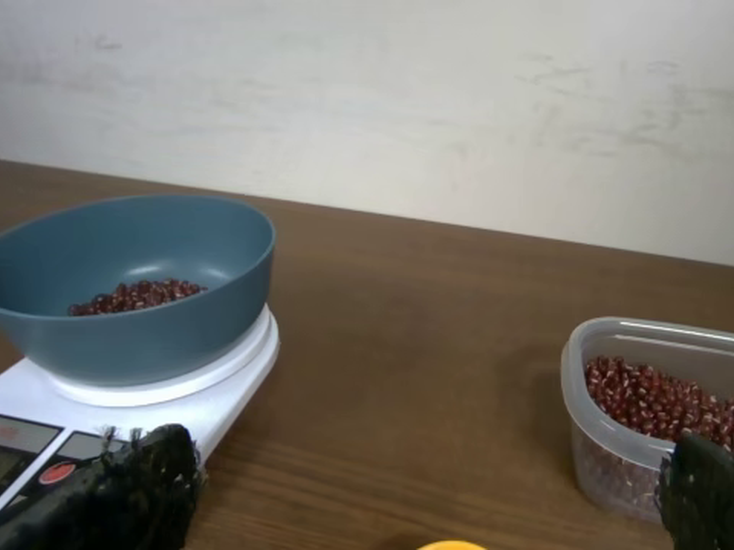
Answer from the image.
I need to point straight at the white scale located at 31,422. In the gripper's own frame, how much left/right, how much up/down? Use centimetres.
Left by 23.4 cm; down by 12.4 cm.
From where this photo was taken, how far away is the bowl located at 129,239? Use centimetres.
37.3 cm.
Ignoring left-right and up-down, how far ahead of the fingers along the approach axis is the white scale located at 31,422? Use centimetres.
14.8 cm.
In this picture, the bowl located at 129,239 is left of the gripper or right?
Left.
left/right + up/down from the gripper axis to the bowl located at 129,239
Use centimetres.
Left by 23.4 cm; down by 6.0 cm.
